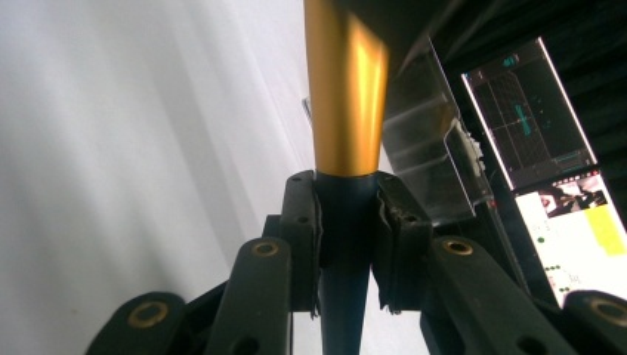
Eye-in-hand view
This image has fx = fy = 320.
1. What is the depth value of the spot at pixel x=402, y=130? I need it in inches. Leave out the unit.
8.9
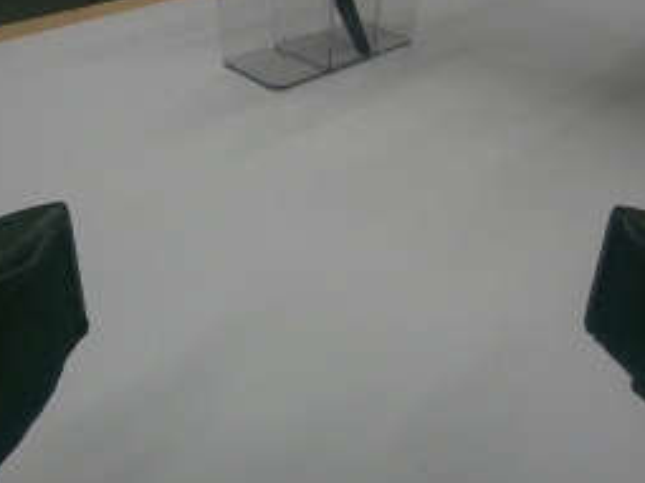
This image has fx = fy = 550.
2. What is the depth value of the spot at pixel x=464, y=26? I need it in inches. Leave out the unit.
17.2
